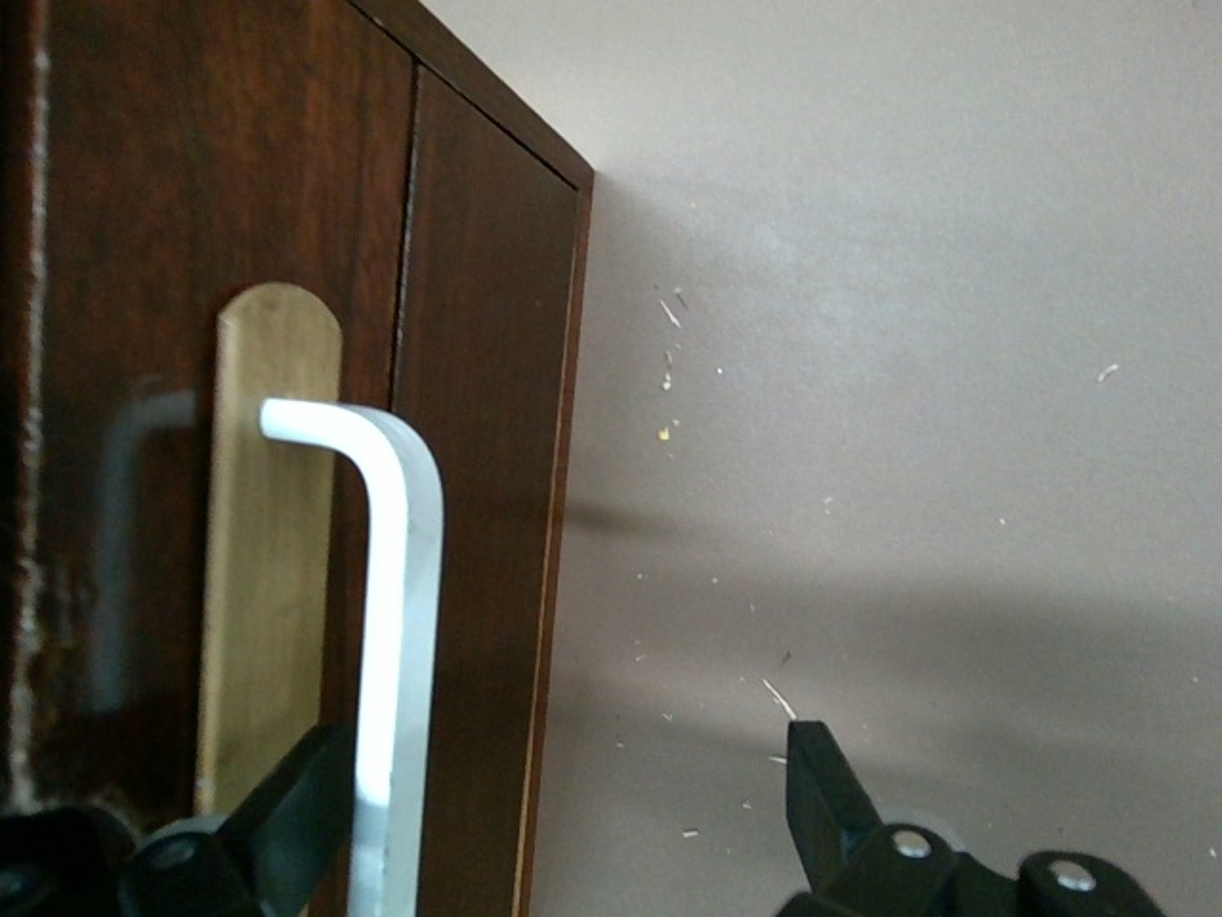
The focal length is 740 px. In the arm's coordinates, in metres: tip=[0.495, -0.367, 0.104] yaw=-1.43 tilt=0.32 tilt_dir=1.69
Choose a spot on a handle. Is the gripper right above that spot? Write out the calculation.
Handle: at (396, 467)
Going straight down, the gripper lands at: (688, 610)
Error right in the image ≈ -0.011 m
Error up in the image ≈ 0.066 m
Image right, in the arm's axes = (cos(yaw), sin(yaw)) = (cos(-1.43), sin(-1.43)) = (0.140, -0.990)
Image up, in the arm's axes = (-sin(yaw), cos(yaw)) = (0.990, 0.140)
Move = error right * image right + error up * image up = -0.011 * (0.140, -0.990) + 0.066 * (0.990, 0.140) = (0.064, 0.020) m
Goal = tip + move = (0.495, -0.367) + (0.064, 0.020) = (0.559, -0.347) m
Distance to move = sqrt(0.064^2 + 0.020^2) = 0.067 m
Lined up (within 0.02 m)? 0.067 >= 0.02, so no
